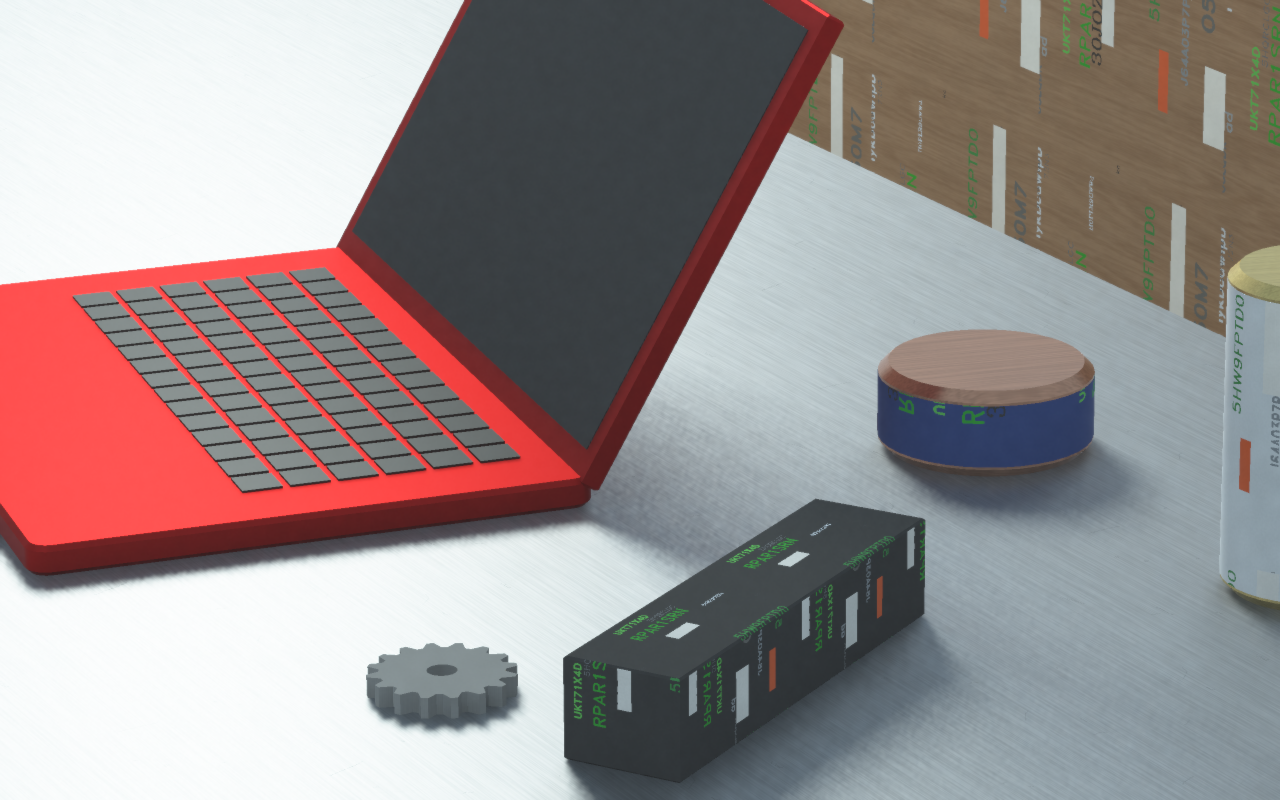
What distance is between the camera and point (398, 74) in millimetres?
2669

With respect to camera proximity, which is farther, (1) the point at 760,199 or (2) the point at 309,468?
(1) the point at 760,199

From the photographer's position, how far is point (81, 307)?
2.274 m

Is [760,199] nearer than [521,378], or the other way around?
[521,378]

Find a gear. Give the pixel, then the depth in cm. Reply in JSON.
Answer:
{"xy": [442, 680], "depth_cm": 188.1}

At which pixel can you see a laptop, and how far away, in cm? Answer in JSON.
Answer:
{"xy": [422, 306], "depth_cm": 225.4}

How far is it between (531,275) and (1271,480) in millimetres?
364

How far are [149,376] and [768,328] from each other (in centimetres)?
27.0

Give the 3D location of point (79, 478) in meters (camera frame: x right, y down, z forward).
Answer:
(-0.214, 0.030, 2.071)

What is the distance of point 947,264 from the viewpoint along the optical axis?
2363 mm

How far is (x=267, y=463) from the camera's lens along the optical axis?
82.11 inches

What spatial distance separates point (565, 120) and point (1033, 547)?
0.994 ft

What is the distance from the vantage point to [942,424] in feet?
6.871

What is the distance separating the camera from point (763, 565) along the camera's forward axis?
190.1cm

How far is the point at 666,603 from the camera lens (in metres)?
1.867

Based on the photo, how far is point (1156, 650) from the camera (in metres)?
1.924

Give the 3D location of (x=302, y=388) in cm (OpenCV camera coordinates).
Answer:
(-13.5, -0.5, 217.1)

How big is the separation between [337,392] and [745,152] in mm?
213

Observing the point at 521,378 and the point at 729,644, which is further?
the point at 521,378
